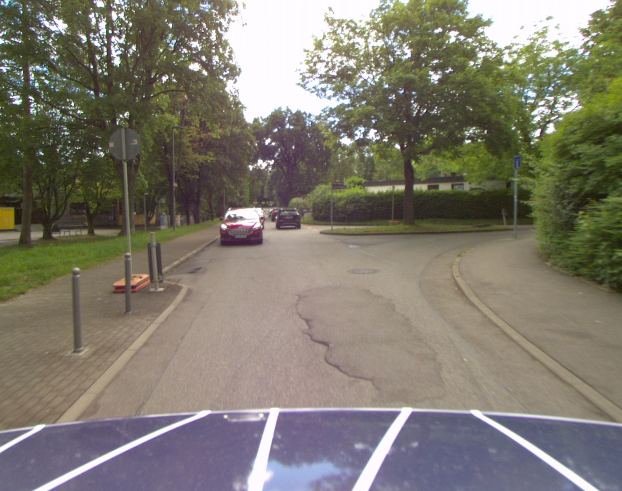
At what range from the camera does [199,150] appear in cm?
3043

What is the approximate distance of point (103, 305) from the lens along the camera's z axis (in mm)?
6538

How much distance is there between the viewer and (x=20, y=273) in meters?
8.14

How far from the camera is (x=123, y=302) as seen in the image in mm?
5680

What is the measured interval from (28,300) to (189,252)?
7.24 metres

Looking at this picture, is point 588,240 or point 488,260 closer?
point 588,240

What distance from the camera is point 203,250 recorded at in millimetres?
15095

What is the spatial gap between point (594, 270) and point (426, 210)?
2516 cm

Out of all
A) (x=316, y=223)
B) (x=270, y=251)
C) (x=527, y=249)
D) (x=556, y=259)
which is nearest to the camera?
(x=556, y=259)

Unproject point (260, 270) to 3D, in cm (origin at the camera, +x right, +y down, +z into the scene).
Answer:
(-146, 66, 1065)

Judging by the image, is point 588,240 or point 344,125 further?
point 344,125

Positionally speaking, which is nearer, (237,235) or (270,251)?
(270,251)

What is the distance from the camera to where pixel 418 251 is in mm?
14692

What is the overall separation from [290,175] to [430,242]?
50873mm

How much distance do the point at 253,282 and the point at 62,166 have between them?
2081 cm

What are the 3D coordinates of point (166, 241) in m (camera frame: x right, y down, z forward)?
(-6.66, -0.17, 17.17)

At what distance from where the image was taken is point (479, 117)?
19752 millimetres

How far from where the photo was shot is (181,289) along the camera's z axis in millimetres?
8236

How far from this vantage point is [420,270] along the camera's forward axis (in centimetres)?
1053

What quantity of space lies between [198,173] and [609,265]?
30.2 meters

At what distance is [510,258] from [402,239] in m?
8.86

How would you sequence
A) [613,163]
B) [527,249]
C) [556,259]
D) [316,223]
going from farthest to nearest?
[316,223] > [527,249] > [556,259] > [613,163]

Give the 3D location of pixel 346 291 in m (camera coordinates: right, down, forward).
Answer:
(0.66, 0.92, 8.20)
